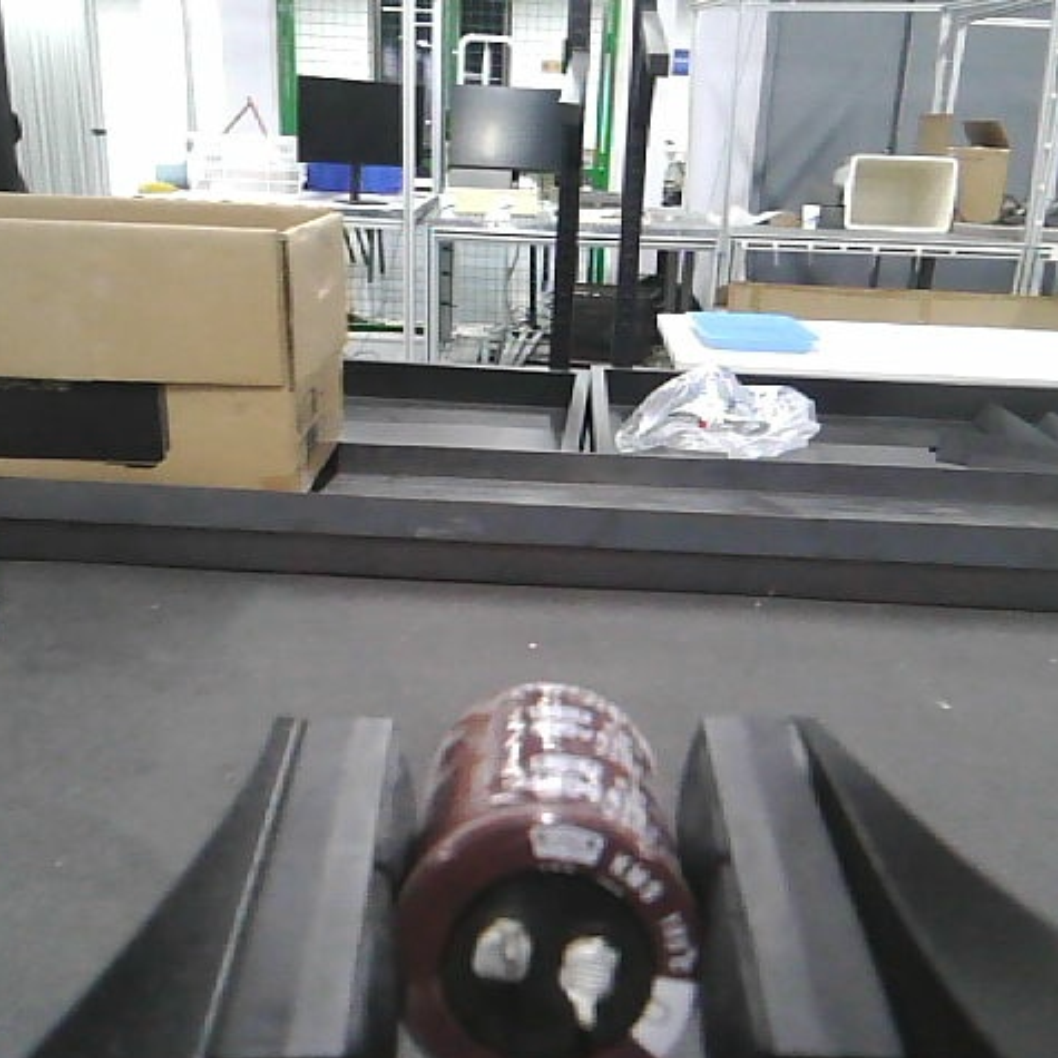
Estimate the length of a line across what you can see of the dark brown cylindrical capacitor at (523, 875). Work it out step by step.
Physical size ≈ 2.5 cm
Edges: (406, 875), (682, 875)
Size in pixels = 682 - 406 = 276 px
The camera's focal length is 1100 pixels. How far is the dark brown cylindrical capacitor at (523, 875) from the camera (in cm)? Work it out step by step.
Distance from the camera = focal length · physical size / size in pixels = 1100 · 2.5 / 276 = 10.0 cm
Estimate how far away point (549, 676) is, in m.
0.801
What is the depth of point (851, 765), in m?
0.108
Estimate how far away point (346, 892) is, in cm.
8.8
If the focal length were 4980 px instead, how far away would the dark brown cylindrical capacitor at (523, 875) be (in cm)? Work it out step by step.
Distance from the camera = focal length · physical size / size in pixels = 4980 · 2.5 / 276 = 45.1 cm
